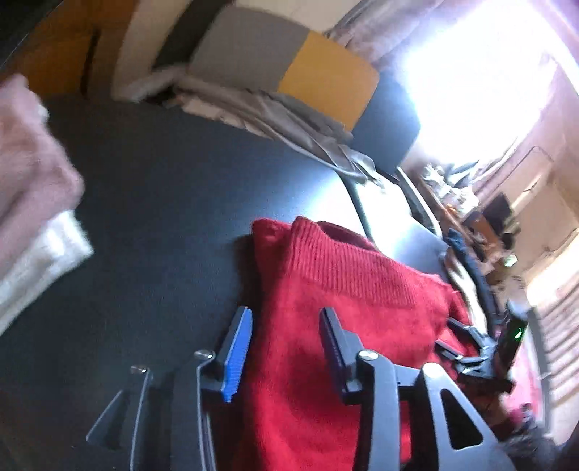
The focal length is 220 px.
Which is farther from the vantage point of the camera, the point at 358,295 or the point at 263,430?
the point at 358,295

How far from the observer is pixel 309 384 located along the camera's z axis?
128 mm

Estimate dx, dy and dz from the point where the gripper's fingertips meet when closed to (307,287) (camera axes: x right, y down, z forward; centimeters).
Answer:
(1.7, -0.9, 3.7)

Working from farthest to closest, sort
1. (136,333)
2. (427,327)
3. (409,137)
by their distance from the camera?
(409,137) → (427,327) → (136,333)

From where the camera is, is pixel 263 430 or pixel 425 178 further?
pixel 425 178

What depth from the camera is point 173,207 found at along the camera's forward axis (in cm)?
19.8

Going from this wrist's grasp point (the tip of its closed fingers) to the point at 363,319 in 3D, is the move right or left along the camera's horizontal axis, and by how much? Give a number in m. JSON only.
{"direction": "right", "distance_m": 0.066}

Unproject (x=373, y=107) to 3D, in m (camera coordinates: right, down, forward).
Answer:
(0.400, -0.653, 0.791)

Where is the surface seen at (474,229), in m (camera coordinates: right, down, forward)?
(1.786, -0.224, 1.528)

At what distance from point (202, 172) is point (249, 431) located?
0.26 meters

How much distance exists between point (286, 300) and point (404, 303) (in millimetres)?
135

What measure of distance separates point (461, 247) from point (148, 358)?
73.0cm

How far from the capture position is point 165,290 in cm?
15.1

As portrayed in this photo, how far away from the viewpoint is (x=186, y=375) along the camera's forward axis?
0.07m

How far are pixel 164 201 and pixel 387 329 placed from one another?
0.803 ft

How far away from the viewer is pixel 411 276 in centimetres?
23.7

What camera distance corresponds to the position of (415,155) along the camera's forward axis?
48.57 inches

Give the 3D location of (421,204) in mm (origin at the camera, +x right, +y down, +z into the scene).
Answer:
(643, -228, 889)

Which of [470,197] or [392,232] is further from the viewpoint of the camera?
[470,197]

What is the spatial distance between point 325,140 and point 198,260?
30.00 inches

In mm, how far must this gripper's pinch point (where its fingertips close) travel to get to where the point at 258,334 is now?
25

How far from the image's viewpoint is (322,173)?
0.42 metres

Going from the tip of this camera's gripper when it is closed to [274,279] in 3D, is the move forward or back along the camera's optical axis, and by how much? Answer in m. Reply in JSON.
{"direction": "forward", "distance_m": 0.036}

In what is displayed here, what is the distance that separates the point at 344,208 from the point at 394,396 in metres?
0.34

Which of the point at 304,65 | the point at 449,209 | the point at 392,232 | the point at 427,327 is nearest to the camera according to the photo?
the point at 427,327

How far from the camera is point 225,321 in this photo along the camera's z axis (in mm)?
162

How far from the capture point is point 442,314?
24.2 centimetres
